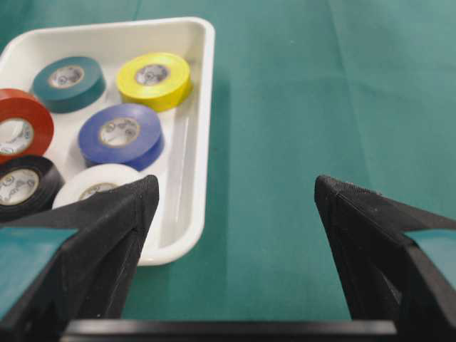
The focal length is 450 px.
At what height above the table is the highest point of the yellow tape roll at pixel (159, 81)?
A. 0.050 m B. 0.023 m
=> B
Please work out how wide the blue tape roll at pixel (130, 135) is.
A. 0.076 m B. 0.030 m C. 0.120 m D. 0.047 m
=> A
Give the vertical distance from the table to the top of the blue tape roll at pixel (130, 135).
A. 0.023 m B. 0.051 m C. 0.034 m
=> A
